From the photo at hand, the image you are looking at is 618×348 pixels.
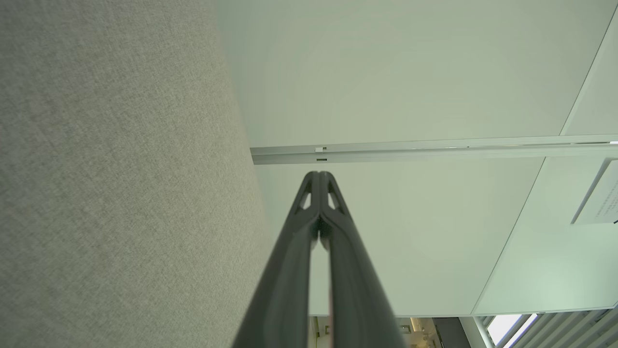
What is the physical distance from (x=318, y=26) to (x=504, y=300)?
4.575ft

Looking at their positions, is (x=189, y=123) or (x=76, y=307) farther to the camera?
(x=189, y=123)

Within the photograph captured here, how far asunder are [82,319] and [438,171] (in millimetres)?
834

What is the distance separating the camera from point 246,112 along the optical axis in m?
0.710

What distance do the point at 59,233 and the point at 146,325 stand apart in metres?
0.106

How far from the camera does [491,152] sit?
68.6 centimetres

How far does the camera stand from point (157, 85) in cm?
19.6

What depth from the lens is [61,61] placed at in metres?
0.122

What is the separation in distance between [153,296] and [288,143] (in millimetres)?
601

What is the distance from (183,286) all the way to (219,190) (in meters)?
0.116

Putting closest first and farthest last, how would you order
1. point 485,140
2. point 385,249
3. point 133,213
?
point 133,213
point 485,140
point 385,249

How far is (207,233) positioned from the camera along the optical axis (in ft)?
0.875

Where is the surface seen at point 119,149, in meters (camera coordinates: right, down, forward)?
(-0.130, -0.011, 0.159)

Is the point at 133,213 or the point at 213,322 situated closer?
the point at 133,213

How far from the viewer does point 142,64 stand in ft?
0.589

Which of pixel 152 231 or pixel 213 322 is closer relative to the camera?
pixel 152 231

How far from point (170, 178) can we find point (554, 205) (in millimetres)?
1119

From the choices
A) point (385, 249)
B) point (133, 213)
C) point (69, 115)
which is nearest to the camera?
point (69, 115)

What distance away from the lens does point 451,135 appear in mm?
692

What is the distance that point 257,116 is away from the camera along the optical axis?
71.5cm

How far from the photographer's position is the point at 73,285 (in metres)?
0.128

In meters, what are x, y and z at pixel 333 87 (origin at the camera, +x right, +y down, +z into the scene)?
(0.071, -0.219, 0.656)

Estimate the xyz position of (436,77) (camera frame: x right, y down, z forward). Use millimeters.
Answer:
(340, -235, 616)
